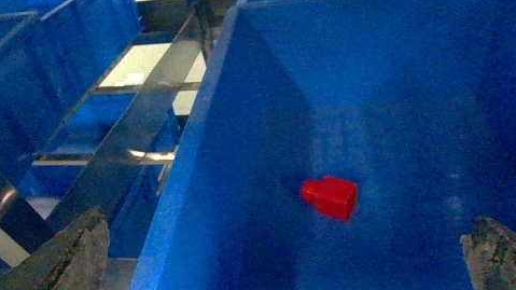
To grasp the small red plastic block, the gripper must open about 4.0 centimeters.
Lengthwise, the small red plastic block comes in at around 6.0 centimeters.
